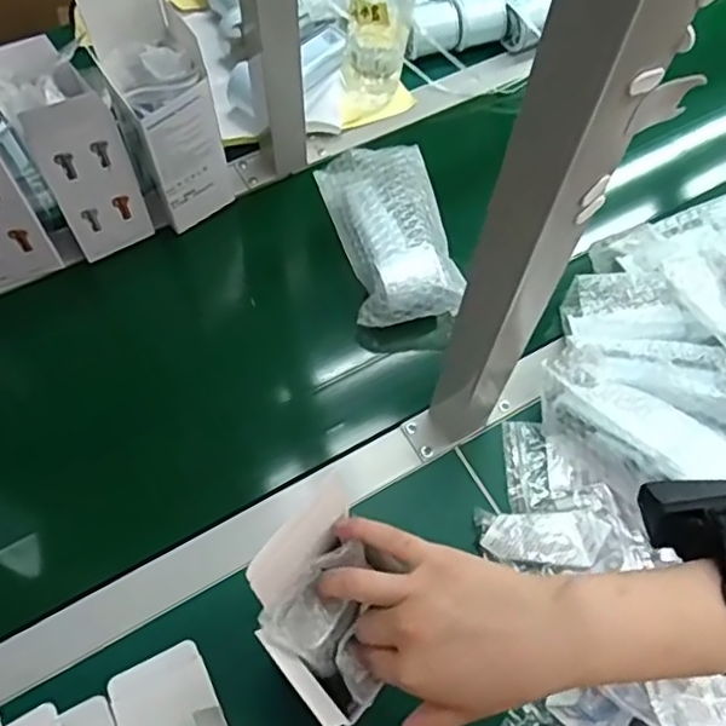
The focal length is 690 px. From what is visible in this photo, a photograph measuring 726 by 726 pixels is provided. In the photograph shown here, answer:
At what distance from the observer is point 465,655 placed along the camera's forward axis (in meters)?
0.33

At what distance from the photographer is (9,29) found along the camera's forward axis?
4.999 feet

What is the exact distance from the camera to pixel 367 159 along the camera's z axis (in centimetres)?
69.7

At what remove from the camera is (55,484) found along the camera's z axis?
767mm

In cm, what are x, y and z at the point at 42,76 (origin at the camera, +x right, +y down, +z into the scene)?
(-25.5, -22.8, 54.6)

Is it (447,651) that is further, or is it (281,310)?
(281,310)

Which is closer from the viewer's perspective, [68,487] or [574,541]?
[574,541]

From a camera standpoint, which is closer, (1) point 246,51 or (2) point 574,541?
(2) point 574,541

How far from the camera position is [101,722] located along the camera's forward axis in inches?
19.53

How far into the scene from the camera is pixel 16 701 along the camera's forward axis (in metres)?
0.52

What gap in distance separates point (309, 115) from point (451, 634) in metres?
0.62

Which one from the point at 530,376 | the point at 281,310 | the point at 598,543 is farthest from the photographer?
the point at 281,310

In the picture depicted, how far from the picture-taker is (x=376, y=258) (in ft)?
2.07

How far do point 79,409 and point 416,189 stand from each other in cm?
44.9

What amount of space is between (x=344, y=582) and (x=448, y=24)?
0.64 m

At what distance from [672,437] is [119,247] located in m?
0.52

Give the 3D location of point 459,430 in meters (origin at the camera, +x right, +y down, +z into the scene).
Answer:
(0.084, 0.059, 0.602)

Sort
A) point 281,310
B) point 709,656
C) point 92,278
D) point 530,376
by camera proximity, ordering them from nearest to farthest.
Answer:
point 709,656 → point 530,376 → point 92,278 → point 281,310

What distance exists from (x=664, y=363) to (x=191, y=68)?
0.47 meters

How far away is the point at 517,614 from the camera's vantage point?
329mm

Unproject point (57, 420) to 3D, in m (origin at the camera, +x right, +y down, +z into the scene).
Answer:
(-0.342, 0.064, 0.769)

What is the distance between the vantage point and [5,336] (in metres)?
0.72

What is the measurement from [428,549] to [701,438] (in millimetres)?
271
